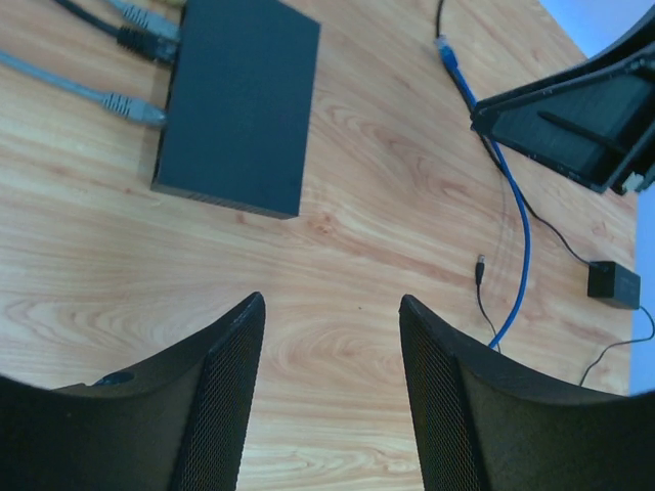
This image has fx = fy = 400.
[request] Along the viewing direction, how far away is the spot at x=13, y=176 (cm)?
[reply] It's 21.8 centimeters away.
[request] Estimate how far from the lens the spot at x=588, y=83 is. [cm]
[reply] The spot at x=588, y=83 sits about 20.0 centimeters away.
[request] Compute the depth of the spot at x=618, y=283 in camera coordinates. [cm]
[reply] 60.1 centimeters.
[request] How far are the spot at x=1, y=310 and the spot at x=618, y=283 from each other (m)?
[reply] About 0.725 meters apart.
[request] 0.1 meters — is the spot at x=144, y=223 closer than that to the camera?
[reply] no
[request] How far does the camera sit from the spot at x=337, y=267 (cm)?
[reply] Close to 34.3 centimeters.
